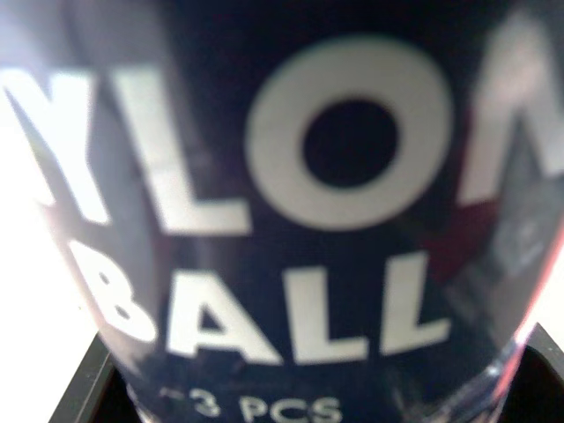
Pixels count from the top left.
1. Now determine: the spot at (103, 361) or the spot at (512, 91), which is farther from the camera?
The spot at (103, 361)
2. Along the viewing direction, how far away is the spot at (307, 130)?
0.034 meters
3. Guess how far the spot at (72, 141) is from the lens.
0.039 meters
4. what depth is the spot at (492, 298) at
0.047 meters
